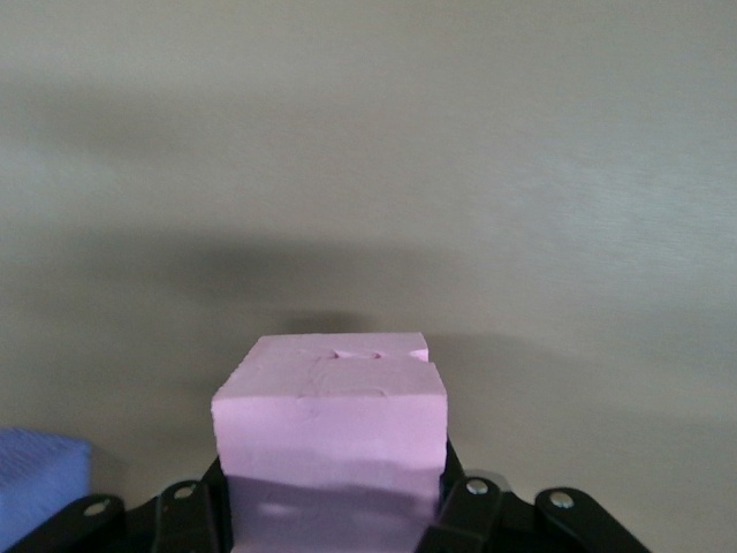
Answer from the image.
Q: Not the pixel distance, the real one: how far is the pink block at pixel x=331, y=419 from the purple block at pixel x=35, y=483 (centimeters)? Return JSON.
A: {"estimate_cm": 24.4}
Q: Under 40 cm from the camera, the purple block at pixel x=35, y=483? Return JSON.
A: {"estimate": true}
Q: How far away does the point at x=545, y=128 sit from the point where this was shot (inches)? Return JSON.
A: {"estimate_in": 8.7}
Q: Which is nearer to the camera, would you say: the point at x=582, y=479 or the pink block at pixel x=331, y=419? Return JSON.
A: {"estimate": "pink block at pixel x=331, y=419"}
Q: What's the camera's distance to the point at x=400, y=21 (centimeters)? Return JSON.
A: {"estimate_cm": 22.7}
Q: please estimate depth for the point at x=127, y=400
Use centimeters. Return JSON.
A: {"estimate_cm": 27.4}
